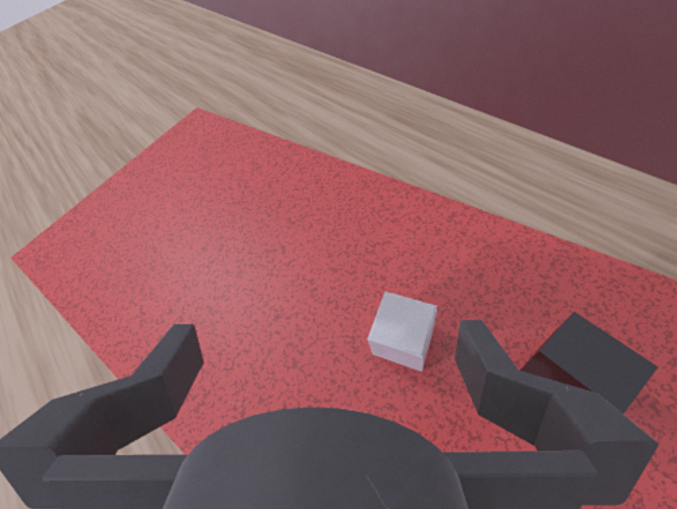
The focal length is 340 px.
how far between the block near (402, 330) and the surface at (91, 205)
Measure in cm. Tell me briefly. Roughly 30.7 cm.
How far off is the block near (402, 330) from whoever took this picture in cm? Tell me briefly. Somewhere near 16.7 cm.
How far do you reckon the surface at (503, 74) is from the surface at (215, 169) in cm? Tell me briefly. They're about 167.3 cm apart.
What's the distance to the surface at (379, 266) from the camera position in cm? Tell me briefly. 22.0 cm from the camera.
Could you check if the surface at (91, 205) is closer to the camera than 10 cm? No
